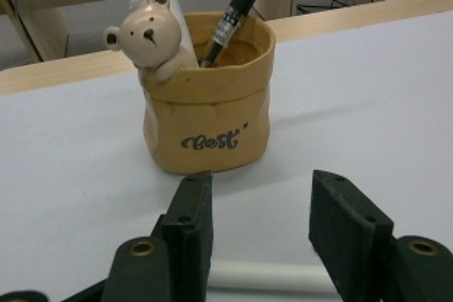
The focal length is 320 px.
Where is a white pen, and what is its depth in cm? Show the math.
Pixel: (266, 278)
Edges: (272, 290), (273, 263)
Span in the image = √((273 - 272)² + (290 - 263)²) = 27 px
Actual span ≈ 1.3 cm
Depth = focal length × actual span / span in the image = 320 × 1.3 / 27 = 15.4 cm
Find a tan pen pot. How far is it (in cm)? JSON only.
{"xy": [206, 109], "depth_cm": 16.4}
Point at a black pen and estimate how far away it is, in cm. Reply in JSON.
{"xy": [230, 29], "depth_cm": 18.2}
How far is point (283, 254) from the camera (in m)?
0.168
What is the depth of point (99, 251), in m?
0.171
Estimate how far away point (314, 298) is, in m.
0.152
